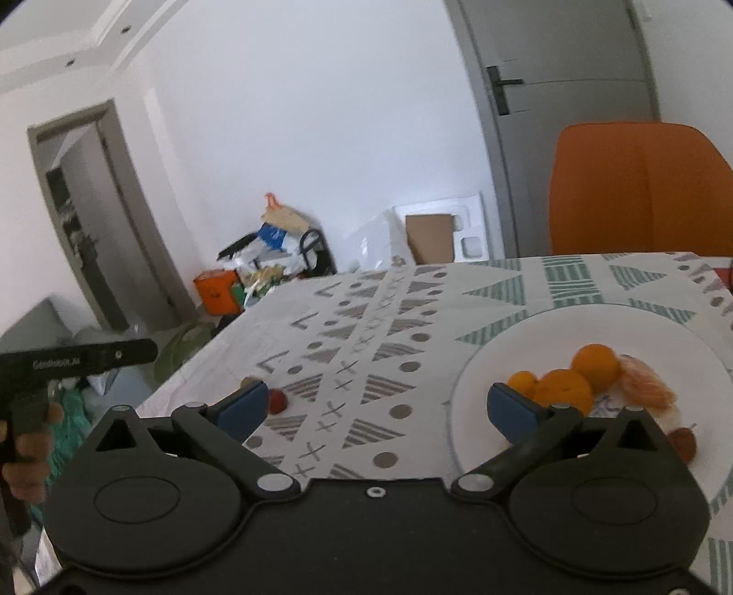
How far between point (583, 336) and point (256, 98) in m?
2.090

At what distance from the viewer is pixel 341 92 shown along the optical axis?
1512mm

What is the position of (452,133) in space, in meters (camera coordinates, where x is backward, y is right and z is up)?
(-1.447, 0.357, 0.800)

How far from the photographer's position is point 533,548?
38 millimetres

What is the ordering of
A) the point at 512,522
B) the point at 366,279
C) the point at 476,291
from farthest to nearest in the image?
the point at 366,279, the point at 476,291, the point at 512,522

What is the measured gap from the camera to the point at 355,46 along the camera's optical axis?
1.350 m

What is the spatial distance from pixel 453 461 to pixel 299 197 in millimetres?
1941

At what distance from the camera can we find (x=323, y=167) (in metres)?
1.781

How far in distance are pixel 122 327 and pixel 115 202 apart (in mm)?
1184

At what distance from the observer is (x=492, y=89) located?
1248 mm

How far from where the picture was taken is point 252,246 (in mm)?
2002

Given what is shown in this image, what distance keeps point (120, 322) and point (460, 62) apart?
3.354 m

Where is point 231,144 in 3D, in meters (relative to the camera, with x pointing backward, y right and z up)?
(-1.899, -0.942, 1.026)

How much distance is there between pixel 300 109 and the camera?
163.2 centimetres

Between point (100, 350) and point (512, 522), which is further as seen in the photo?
point (100, 350)

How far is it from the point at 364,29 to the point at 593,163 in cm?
140.1

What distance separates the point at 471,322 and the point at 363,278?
0.734 feet

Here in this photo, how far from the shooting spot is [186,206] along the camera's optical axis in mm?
2318

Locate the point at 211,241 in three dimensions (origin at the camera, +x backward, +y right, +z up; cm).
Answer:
(-240.3, -127.6, 47.4)

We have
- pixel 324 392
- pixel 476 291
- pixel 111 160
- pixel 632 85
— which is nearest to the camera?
pixel 324 392

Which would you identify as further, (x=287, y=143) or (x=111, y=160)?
(x=111, y=160)

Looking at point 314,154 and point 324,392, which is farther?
point 314,154

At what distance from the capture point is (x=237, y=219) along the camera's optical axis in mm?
2203
